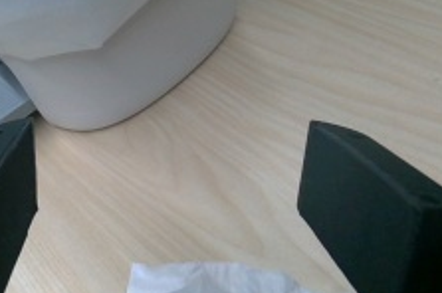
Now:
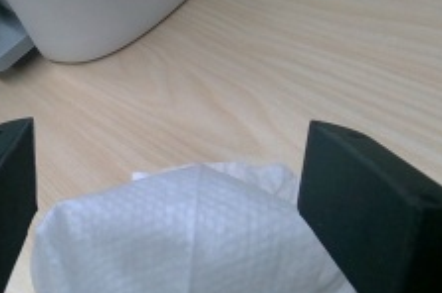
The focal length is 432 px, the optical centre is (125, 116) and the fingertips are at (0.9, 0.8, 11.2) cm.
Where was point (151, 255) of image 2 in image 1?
out of view
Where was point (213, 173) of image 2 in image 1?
out of view
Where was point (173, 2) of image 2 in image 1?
[181, 72]
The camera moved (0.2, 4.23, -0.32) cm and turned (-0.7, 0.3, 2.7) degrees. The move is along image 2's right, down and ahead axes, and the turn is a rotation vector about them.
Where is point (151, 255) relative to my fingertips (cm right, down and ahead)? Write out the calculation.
Same point in image 1: out of view, so can't triangulate
Estimated depth ≈ 14.4 cm
Right of the camera = (x − centre x) × depth / focal length = (151 − 125) × 14.4 / 432 = 0.9 cm
Down from the camera = (y − centre y) × depth / focal length = (255 − 116) × 14.4 / 432 = 4.6 cm
Offset = (right, down, depth) − fingertips = (0.9, 4.6, 14.4) − (0.9, 0.8, 11.2) = (0.0, 3.8, 3.2) cm
Would closing now pinch that exact spot? no
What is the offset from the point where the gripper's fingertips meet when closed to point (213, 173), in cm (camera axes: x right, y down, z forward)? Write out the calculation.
Same point in image 1: out of view, so can't triangulate
Estimated depth ≈ 16.1 cm
Right of the camera = (x − centre x) × depth / focal length = (213 − 125) × 16.1 / 432 = 3.3 cm
Down from the camera = (y − centre y) × depth / focal length = (173 − 116) × 16.1 / 432 = 2.1 cm
Offset = (right, down, depth) − fingertips = (3.3, 2.1, 16.1) − (0.9, 0.8, 11.2) = (2.4, 1.3, 4.9) cm
Would closing now pinch that exact spot? no
